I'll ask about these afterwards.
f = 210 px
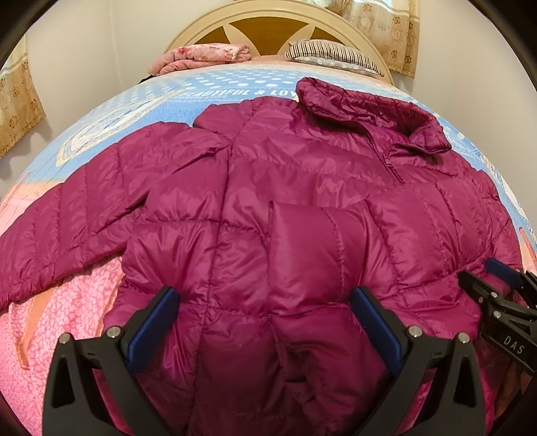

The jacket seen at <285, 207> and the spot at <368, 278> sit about 0.062m from each other.
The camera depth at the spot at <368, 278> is 0.103m.
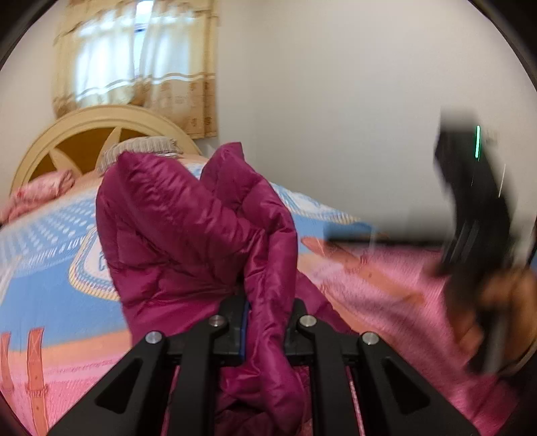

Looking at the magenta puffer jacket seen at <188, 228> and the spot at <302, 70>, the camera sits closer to the magenta puffer jacket seen at <188, 228>.
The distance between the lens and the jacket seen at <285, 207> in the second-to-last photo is 0.113m.
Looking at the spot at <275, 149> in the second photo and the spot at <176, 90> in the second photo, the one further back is the spot at <275, 149> in the second photo.
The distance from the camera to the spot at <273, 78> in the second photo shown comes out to 1.452m.
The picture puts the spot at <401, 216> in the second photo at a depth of 1.090m.
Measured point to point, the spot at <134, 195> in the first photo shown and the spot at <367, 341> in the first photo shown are 0.177m apart.
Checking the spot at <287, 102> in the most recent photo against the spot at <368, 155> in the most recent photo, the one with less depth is the spot at <368, 155> in the most recent photo.
